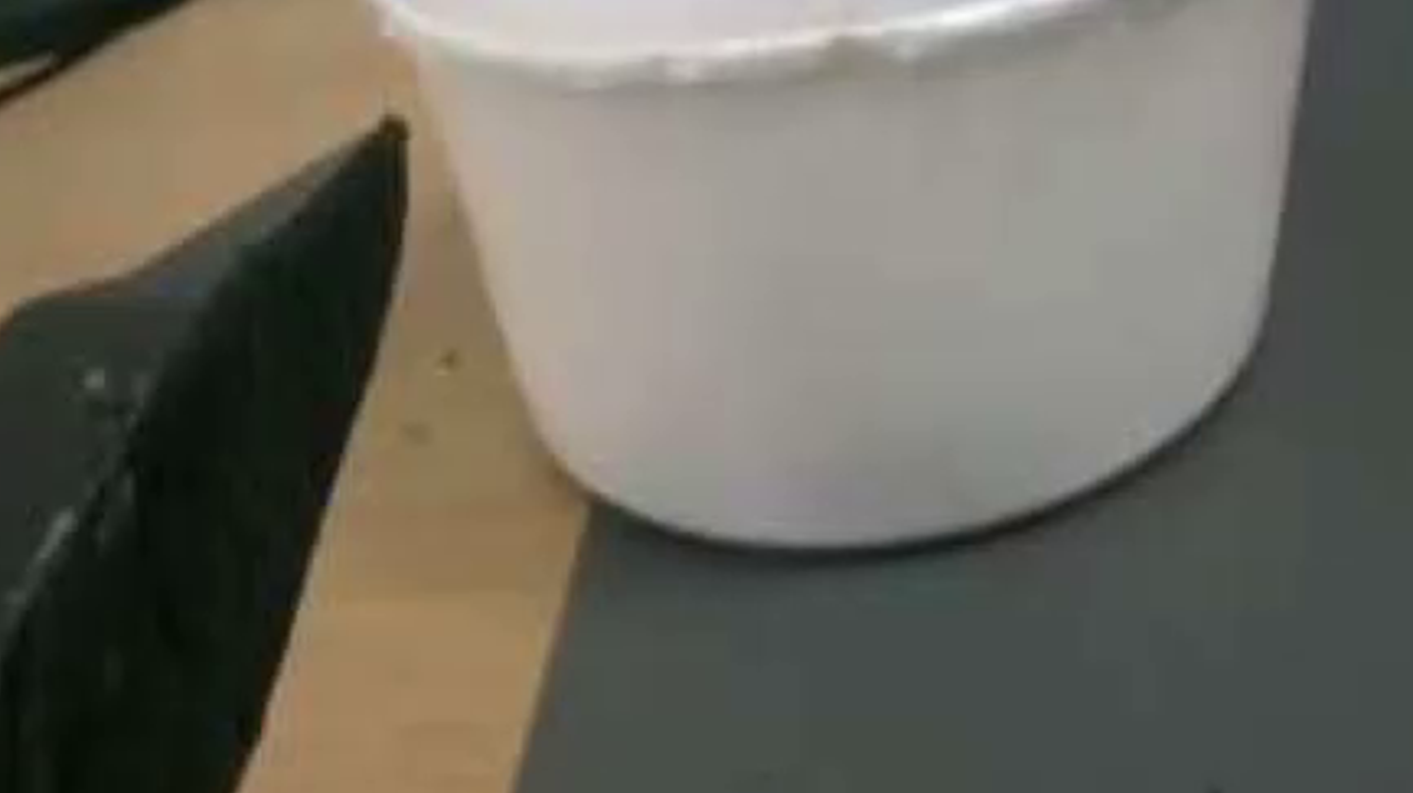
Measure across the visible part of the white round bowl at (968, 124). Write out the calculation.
Real size ≈ 17.9 cm
Endpoints: (463, 222), (1303, 60)
Apparent size = √((1303 − 463)² + (222 − 60)²) = 855 px
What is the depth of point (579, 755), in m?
0.296
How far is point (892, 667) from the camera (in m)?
0.305
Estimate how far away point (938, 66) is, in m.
0.280
